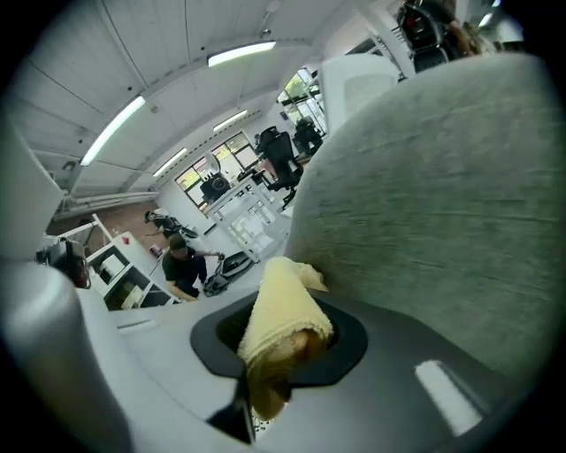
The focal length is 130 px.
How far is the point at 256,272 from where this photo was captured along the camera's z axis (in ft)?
4.403

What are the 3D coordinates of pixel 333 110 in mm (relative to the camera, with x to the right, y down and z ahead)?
(84, -185, 176)

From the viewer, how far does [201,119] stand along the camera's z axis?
2709 millimetres

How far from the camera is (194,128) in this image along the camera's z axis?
270.3cm

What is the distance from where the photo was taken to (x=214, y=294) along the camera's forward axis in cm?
139.5

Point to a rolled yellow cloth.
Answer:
(284, 310)

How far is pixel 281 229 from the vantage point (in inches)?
68.34

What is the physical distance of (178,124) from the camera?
2245mm

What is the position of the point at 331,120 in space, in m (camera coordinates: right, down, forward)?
(0.081, -0.171, 0.188)

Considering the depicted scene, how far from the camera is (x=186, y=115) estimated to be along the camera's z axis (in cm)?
217.7

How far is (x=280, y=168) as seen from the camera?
5.525 ft
